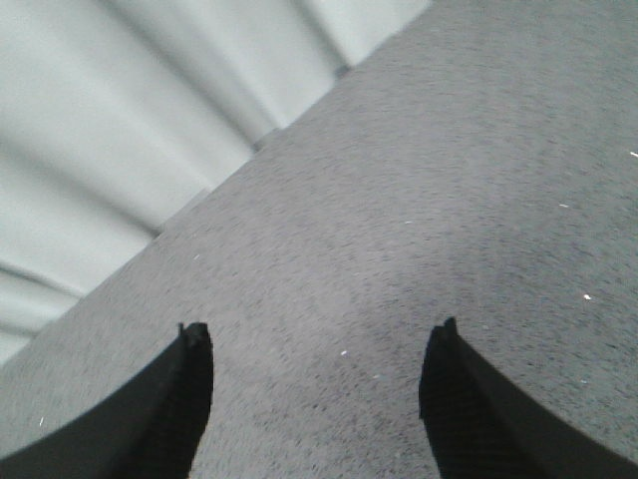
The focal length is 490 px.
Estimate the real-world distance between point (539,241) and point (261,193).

A string stretched from point (539,241) to point (261,193) would measure 28.8 centimeters.

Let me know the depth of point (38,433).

Point (38,433) is at a depth of 50.8 centimeters.

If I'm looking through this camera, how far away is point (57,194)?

Measured from the camera, point (57,194) is 47.1 centimeters away.

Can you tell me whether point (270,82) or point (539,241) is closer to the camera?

Measured from the camera, the closer of point (270,82) and point (539,241) is point (539,241).

